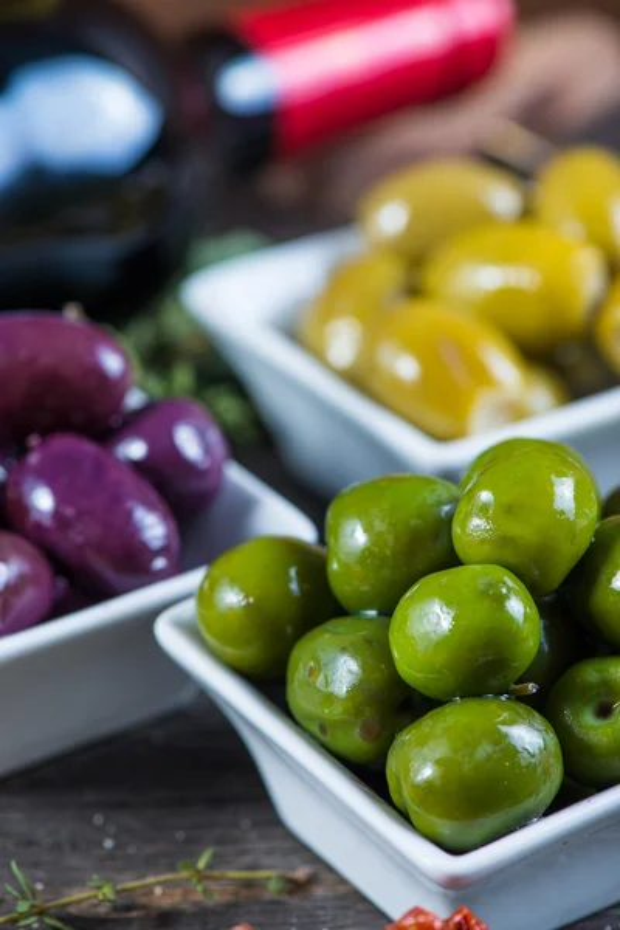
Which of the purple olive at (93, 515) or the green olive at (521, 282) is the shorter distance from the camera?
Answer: the purple olive
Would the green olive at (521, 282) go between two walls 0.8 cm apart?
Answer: no
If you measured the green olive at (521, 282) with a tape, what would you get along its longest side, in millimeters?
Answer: 28 mm
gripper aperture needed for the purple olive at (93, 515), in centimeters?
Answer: 1.6 cm
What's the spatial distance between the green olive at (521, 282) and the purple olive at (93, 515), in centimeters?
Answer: 9.8 cm
